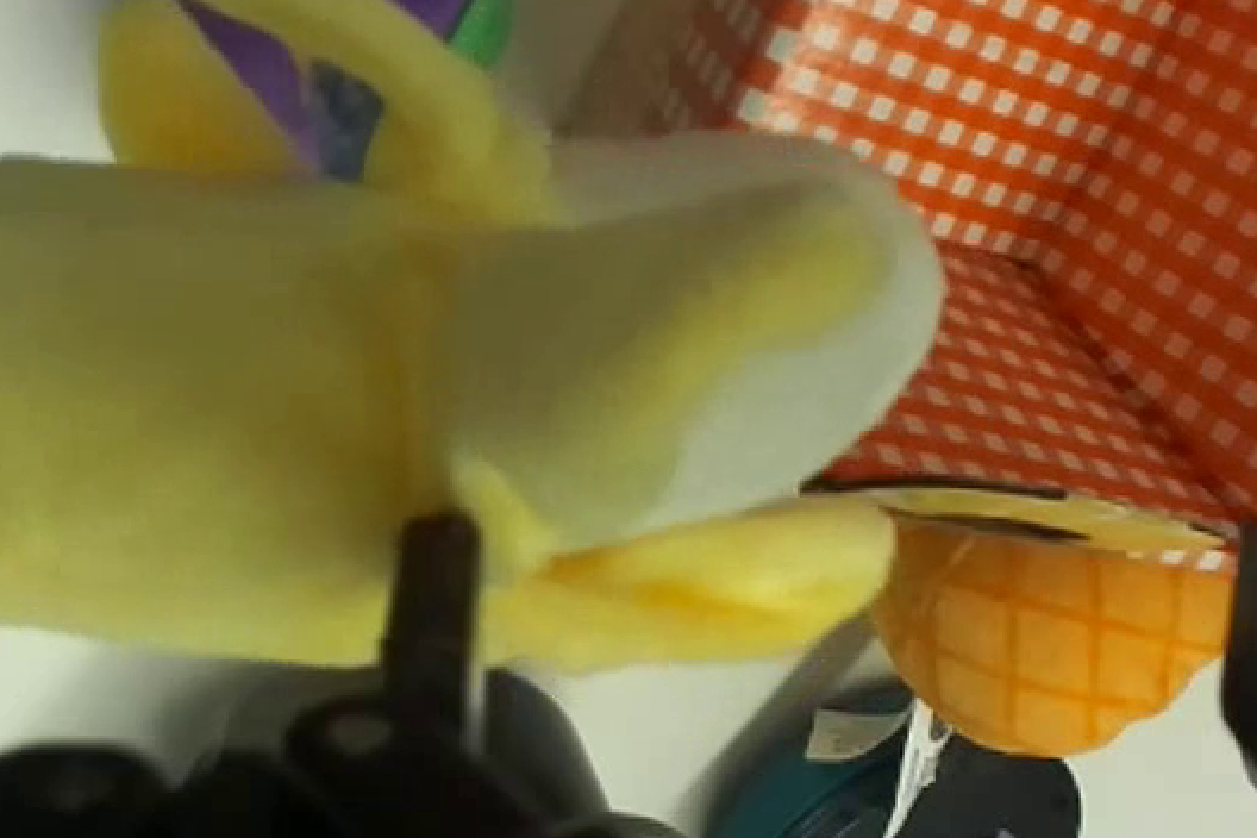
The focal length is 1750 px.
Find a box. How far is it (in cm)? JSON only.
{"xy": [1220, 120], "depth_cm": 40.4}
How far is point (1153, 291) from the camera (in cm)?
41.2
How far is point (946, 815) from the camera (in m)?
0.499
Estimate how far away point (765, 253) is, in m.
0.160
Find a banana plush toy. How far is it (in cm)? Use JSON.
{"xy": [120, 382], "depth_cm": 15.9}
